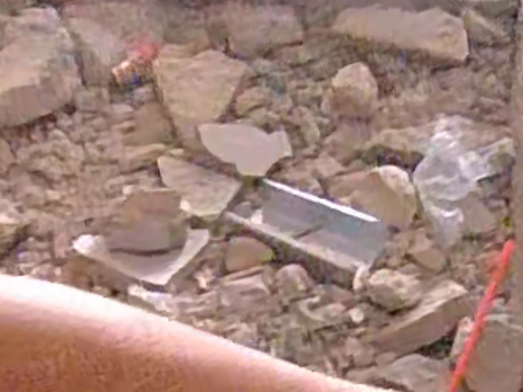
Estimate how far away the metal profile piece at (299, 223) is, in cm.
92.1
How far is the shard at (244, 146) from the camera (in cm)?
98.1
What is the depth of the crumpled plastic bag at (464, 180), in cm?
95.0
